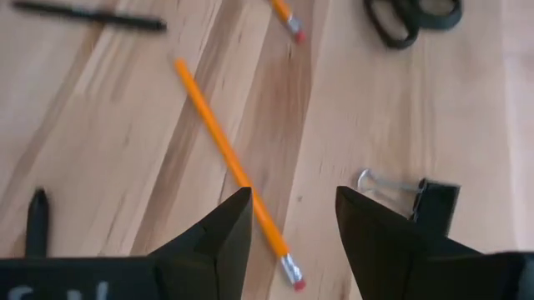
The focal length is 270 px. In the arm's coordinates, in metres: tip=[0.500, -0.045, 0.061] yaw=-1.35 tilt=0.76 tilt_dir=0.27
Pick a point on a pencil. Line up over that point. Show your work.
Pencil: at (271, 232)
Where the gripper would land: (292, 219)
Error right in the picture: about -0.012 m
Error up in the picture: about -0.009 m
Picture right, in the arm's axes = (cos(yaw), sin(yaw)) = (cos(-1.35), sin(-1.35)) = (0.219, -0.976)
Picture up, in the arm's axes = (-sin(yaw), cos(yaw)) = (0.976, 0.219)
Move = error right * picture right + error up * picture up = -0.012 * (0.219, -0.976) + (-0.009) * (0.976, 0.219) = (-0.011, 0.010) m
New position = tip + move = (0.500, -0.045) + (-0.011, 0.010) = (0.489, -0.035) m
Distance to move = sqrt((-0.011)^2 + 0.010^2) = 0.015 m
Lined up before moving (within 0.02 m)? 0.015 < 0.02, so yes
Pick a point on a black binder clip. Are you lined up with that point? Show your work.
Black binder clip: at (436, 194)
Where the gripper would land: (292, 219)
Error right in the picture: about 0.085 m
Error up in the picture: about 0.013 m
Picture right, in the arm's axes = (cos(yaw), sin(yaw)) = (cos(-1.35), sin(-1.35)) = (0.219, -0.976)
Picture up, in the arm's axes = (-sin(yaw), cos(yaw)) = (0.976, 0.219)
Move = error right * picture right + error up * picture up = 0.085 * (0.219, -0.976) + 0.013 * (0.976, 0.219) = (0.031, -0.080) m
New position = tip + move = (0.500, -0.045) + (0.031, -0.080) = (0.531, -0.125) m
Distance to move = sqrt(0.031^2 + (-0.080)^2) = 0.086 m
Lined up (within 0.02 m)? 0.086 >= 0.02, so no
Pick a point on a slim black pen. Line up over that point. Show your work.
Slim black pen: at (37, 211)
Where the gripper would land: (292, 219)
Error right in the picture: about -0.156 m
Error up in the picture: about 0.002 m
Picture right, in the arm's axes = (cos(yaw), sin(yaw)) = (cos(-1.35), sin(-1.35)) = (0.219, -0.976)
Picture up, in the arm's axes = (-sin(yaw), cos(yaw)) = (0.976, 0.219)
Move = error right * picture right + error up * picture up = -0.156 * (0.219, -0.976) + 0.002 * (0.976, 0.219) = (-0.032, 0.153) m
New position = tip + move = (0.500, -0.045) + (-0.032, 0.153) = (0.468, 0.108) m
Distance to move = sqrt((-0.032)^2 + 0.153^2) = 0.156 m
Lined up before moving (within 0.02 m)? 0.156 >= 0.02, so no
